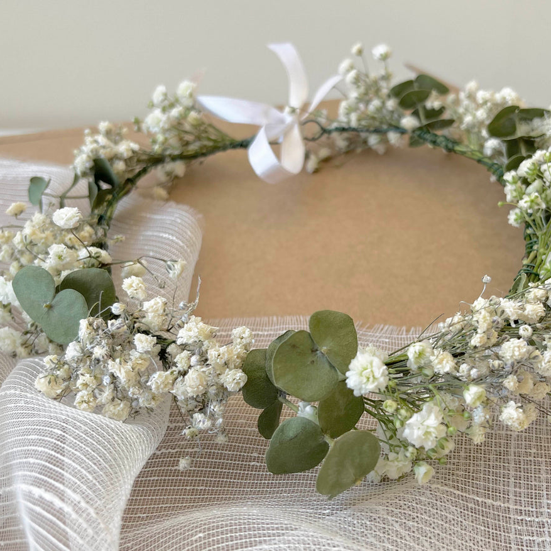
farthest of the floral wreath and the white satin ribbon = white satin ribbon
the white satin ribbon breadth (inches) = 2.3
